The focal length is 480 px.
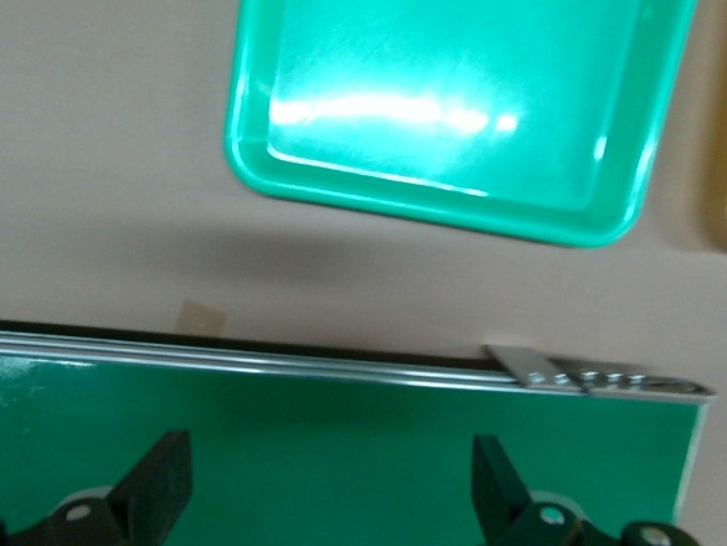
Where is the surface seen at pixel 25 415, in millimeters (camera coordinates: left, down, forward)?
(174, 73, 247)

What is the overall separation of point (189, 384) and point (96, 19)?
0.219 metres

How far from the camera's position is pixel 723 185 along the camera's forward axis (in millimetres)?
313

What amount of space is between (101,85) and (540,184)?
0.278m

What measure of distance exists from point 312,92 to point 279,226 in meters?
0.085

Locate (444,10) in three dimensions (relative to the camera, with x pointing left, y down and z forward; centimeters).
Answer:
(-4.9, -15.8, 28.7)

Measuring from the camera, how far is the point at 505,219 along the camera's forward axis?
29.0 cm

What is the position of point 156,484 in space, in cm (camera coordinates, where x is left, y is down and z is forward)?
(5.4, 5.6, 12.6)

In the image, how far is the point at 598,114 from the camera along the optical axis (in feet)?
0.989

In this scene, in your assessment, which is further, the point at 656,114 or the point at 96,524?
the point at 656,114

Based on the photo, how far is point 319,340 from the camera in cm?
32.2

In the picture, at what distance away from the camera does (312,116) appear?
0.965 ft

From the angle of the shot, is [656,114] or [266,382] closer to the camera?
[266,382]

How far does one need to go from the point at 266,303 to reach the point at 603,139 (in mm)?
242

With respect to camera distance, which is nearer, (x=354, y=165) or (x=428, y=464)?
(x=428, y=464)

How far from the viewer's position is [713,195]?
314 mm

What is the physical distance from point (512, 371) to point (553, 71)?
187 millimetres

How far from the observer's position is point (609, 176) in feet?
0.988

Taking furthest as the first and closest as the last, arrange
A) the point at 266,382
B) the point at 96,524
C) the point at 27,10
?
the point at 27,10 > the point at 266,382 > the point at 96,524

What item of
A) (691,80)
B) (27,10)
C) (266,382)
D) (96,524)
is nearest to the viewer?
(96,524)

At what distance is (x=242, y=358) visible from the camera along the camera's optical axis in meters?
0.263

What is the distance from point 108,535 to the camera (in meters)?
0.098

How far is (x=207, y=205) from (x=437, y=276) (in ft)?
0.505
